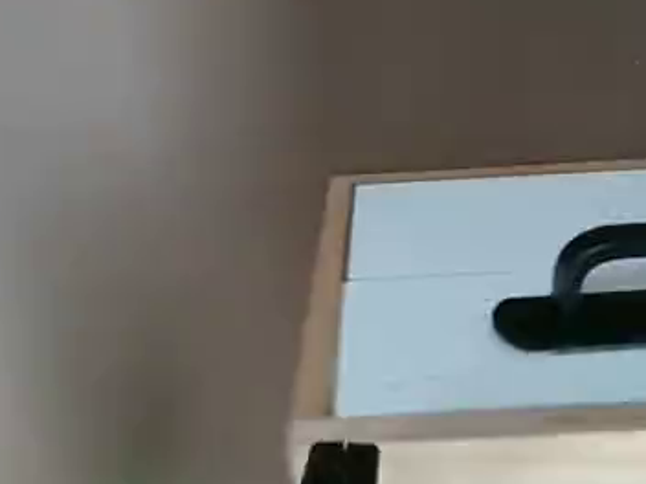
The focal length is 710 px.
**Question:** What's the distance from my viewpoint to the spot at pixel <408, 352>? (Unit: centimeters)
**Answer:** 23.2 cm

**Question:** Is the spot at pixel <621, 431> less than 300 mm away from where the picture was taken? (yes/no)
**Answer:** Yes

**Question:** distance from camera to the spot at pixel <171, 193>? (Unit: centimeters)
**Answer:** 39.1 cm

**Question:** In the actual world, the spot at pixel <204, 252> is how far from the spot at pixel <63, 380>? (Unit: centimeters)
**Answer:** 13.2 cm

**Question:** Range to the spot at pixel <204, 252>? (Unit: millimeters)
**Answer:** 404 mm

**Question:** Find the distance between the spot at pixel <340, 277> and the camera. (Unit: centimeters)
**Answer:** 28.2 cm

